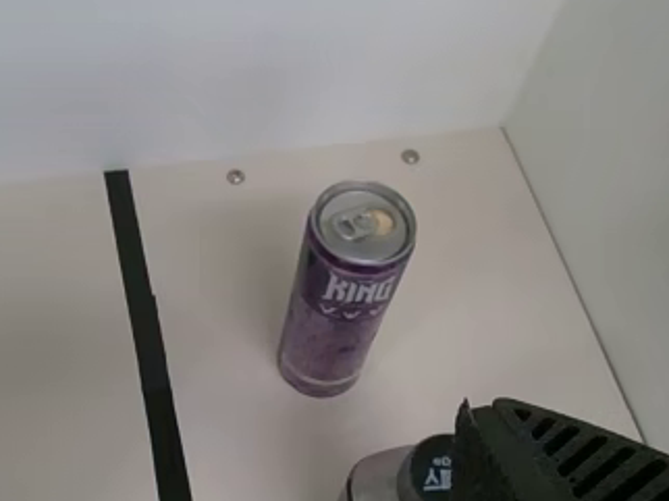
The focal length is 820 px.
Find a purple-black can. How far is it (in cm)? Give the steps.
Pixel: (360, 240)
Edge pixels: (297, 269), (385, 307)
Apparent size = √((385 - 297)² + (307 - 269)²) = 96 px
True size ≈ 5.1 cm
Distance = focal length × true size / apparent size = 820 × 5.1 / 96 = 43.6 cm
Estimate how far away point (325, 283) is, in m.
0.429
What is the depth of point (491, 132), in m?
0.654
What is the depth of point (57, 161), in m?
0.596
